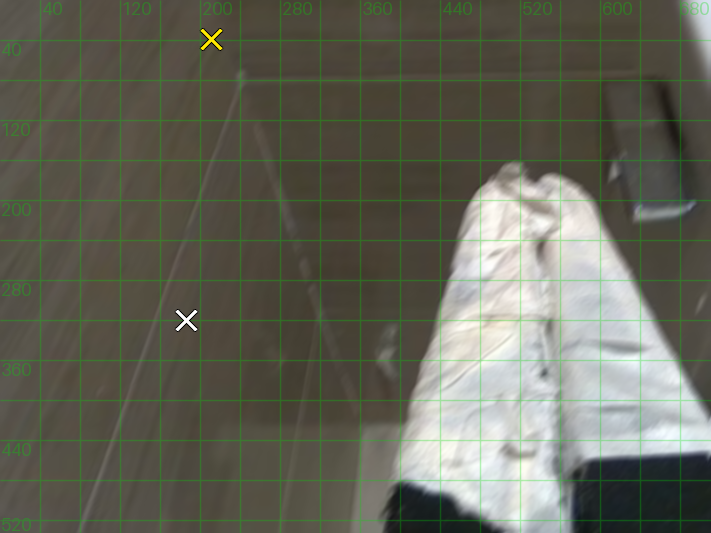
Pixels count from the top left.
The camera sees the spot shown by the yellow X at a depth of 51cm.
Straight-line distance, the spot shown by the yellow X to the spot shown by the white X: 20cm.
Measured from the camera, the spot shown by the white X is 48cm away.
